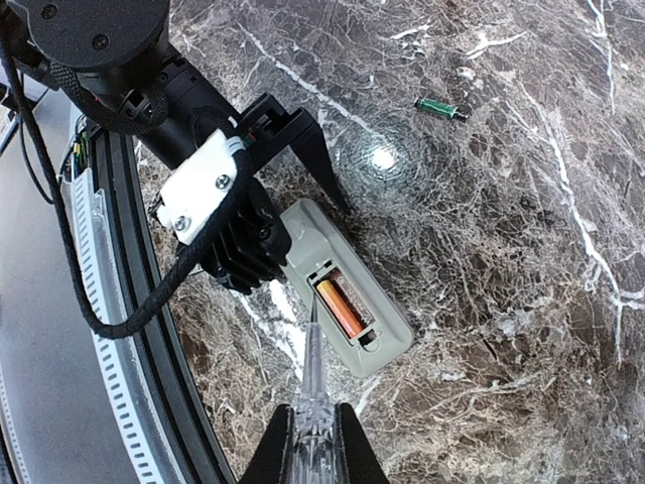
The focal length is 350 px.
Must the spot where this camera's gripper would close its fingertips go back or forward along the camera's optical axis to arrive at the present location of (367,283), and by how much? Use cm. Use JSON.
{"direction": "forward", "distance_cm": 13.3}

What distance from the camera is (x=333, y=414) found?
8.3cm

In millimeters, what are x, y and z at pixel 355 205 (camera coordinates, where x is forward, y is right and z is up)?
(257, 32, 28)

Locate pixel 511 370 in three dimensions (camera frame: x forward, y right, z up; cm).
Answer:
(19.5, 13.3, -8.6)

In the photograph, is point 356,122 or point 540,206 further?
point 356,122

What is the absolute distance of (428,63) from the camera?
259 millimetres

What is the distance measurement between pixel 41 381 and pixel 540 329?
0.570 meters

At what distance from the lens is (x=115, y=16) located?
0.310 ft

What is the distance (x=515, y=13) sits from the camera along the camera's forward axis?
0.784 ft

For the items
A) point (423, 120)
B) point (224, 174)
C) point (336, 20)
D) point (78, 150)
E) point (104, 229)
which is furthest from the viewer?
point (78, 150)

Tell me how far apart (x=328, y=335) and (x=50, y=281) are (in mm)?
395

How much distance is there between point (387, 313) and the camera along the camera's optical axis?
218mm

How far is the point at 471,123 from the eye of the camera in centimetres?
23.8

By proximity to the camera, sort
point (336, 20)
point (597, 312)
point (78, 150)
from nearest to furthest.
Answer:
point (597, 312), point (336, 20), point (78, 150)

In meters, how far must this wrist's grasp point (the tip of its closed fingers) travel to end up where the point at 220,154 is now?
0.119

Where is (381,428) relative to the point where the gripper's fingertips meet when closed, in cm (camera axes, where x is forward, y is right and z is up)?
(12.3, 4.8, -7.8)

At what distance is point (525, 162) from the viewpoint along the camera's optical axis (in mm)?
218

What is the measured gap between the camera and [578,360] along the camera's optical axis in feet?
0.586

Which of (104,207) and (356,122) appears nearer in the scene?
(356,122)

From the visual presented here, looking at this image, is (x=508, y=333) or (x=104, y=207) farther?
(x=104, y=207)

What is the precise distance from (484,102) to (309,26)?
0.195m

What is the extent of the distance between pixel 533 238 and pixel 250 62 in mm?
313

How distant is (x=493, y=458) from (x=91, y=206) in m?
0.482

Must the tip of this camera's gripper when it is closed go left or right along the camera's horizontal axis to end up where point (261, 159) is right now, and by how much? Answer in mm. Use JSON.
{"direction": "left", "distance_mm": 29}

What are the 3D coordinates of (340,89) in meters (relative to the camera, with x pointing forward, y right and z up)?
(0.282, 0.024, 0.135)

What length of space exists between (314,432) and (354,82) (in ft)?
0.914

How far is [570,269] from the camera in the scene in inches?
7.60
